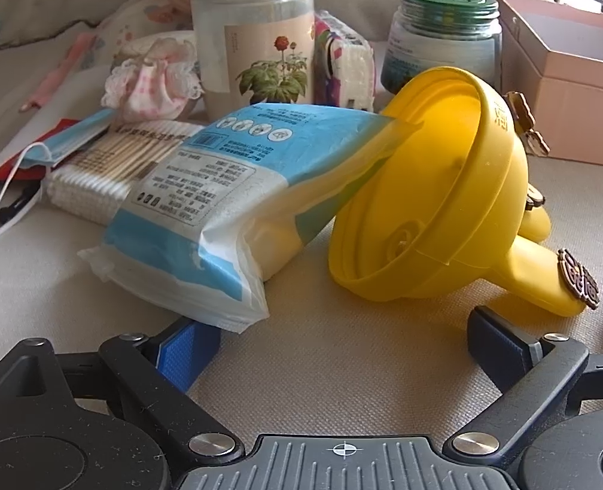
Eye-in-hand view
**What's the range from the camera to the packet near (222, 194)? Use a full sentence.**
The depth at the packet near (222, 194) is 14 centimetres.

